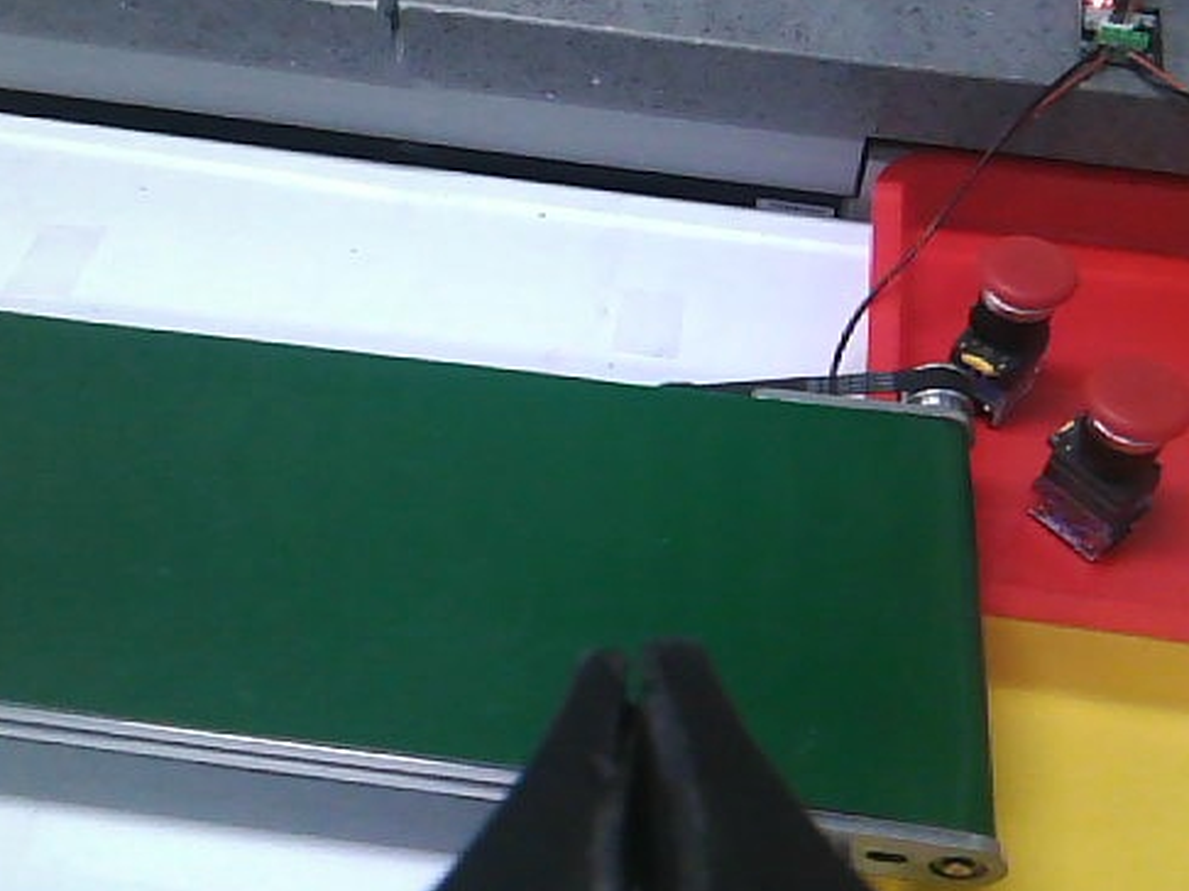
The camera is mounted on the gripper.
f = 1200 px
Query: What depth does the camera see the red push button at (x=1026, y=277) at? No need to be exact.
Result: 46 cm.
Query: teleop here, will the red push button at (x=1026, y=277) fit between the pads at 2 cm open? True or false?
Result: False.
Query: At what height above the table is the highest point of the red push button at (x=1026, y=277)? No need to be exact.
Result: 8 cm.
